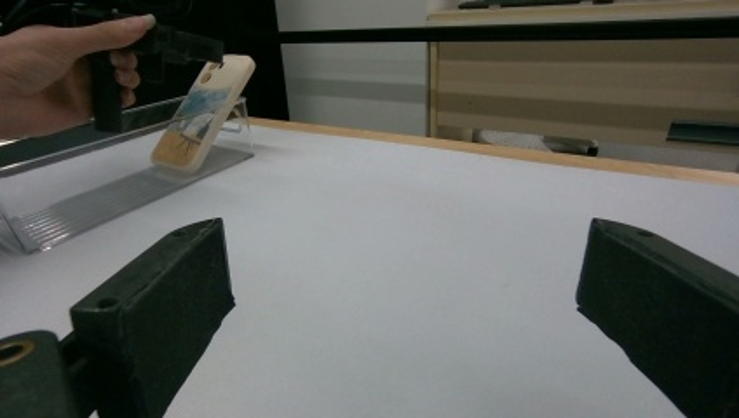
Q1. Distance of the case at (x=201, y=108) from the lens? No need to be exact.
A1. By my estimate, the case at (x=201, y=108) is 45 cm from the camera.

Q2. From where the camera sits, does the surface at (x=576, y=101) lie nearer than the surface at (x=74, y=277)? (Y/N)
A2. N

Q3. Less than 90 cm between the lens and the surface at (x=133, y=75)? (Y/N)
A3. Y

